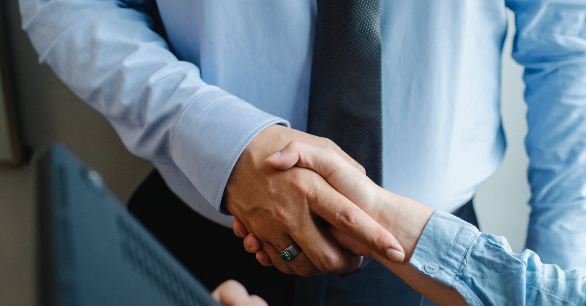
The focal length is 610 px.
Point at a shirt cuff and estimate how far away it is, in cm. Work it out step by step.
Pixel: (216, 139)
Edge pixels: (191, 181), (239, 99)
Span in pixels = √((239 - 191)² + (181 - 99)²) = 95 px
Physical span ≈ 10.5 cm
Depth = focal length · physical span / span in pixels = 610 · 10.5 / 95 = 67.4 cm
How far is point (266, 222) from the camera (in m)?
0.662
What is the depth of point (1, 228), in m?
0.704
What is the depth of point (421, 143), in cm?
75.6
